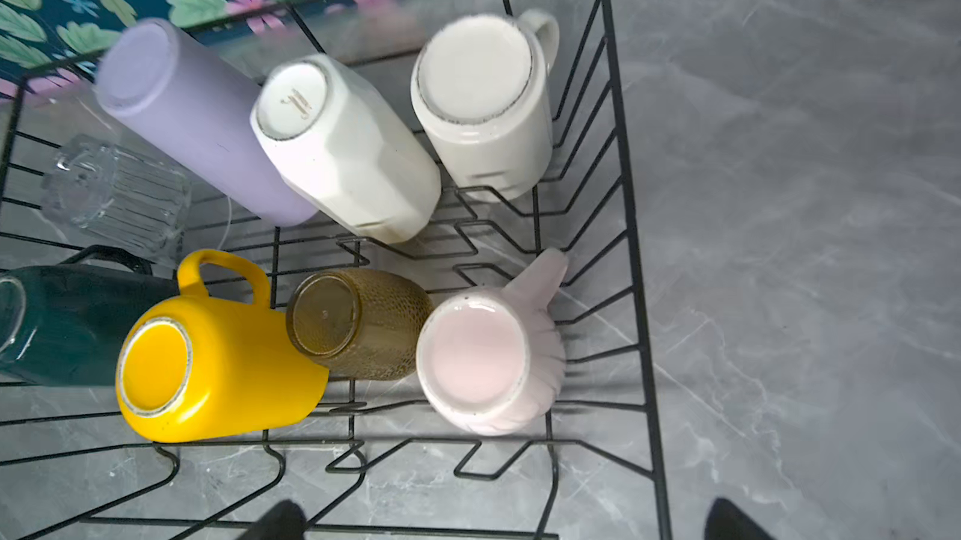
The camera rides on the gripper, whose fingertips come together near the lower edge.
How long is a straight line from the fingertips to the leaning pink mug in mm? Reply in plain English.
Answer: From the fingertips, the distance to the leaning pink mug comes to 86 mm.
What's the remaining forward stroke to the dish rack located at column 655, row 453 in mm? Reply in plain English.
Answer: The dish rack lies ahead of the gripper tips, along the gripper axis, by 63 mm.
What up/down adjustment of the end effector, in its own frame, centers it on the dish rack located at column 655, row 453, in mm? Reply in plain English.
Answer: The up/down move of the end effector in its own frame that lines it up with the dish rack located at column 655, row 453 is 46 mm down.
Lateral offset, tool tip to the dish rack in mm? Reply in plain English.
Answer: Laterally, the dish rack lies away from the gripper tips by 68 mm to the right.
